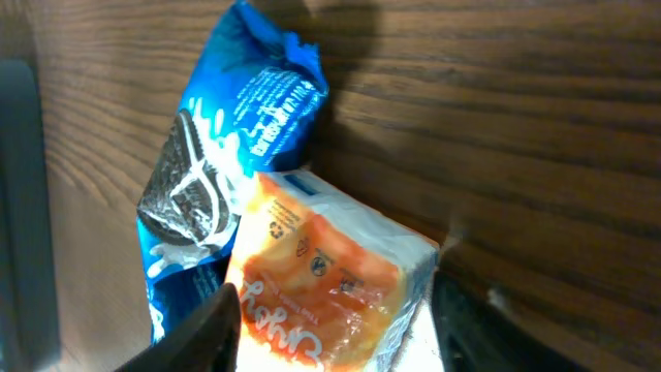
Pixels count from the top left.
how far to strafe and how far to raise or lower to aim at the blue Oreo pack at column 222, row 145
Answer in meters.
The horizontal and vertical correction to target the blue Oreo pack is 0.031 metres left and 0.041 metres up.
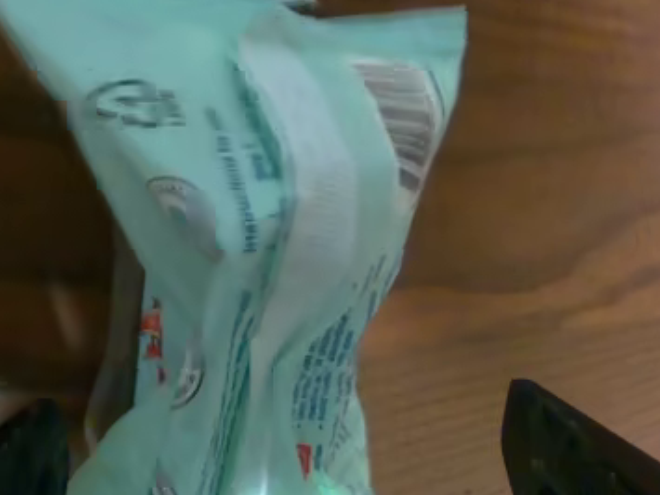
how far to strafe and how far to raise or lower to aim at the barcode at column 402, row 112
Answer in meters.
The horizontal and vertical correction to target the barcode at column 402, row 112 is 0.021 metres right and 0.047 metres up.
